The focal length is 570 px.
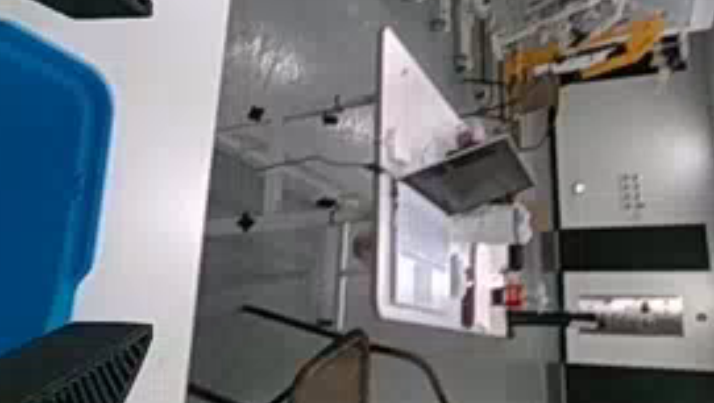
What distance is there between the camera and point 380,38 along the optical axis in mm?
1188

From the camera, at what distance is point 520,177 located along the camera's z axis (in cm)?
127.3

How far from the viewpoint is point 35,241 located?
1.060ft

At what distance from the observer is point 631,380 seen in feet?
24.659

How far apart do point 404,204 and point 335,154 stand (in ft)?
4.490

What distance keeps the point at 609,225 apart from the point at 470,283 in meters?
6.827

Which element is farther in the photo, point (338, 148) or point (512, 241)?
point (338, 148)

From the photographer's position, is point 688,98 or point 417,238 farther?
point 688,98

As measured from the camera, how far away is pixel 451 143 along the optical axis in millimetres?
1577

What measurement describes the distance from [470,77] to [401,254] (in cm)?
392.8

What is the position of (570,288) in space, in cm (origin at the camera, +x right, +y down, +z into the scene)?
(290.9, 117.7, 788.1)

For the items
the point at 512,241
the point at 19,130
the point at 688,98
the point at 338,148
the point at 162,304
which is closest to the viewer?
the point at 19,130

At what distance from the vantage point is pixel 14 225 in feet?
1.085

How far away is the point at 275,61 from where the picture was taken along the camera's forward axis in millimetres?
2143

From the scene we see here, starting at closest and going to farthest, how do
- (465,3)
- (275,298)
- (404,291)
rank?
(404,291)
(275,298)
(465,3)

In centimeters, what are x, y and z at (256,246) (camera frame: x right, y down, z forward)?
(-33.9, 14.9, 195.0)

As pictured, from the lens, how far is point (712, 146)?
723.7 centimetres

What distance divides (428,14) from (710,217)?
5.386m

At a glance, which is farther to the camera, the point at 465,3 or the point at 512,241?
the point at 465,3

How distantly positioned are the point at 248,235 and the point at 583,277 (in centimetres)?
689.0

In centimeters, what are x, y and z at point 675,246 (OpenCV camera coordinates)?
(409.8, 56.9, 737.5)

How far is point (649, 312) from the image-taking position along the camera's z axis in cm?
746.3

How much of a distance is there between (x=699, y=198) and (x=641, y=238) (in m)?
0.857
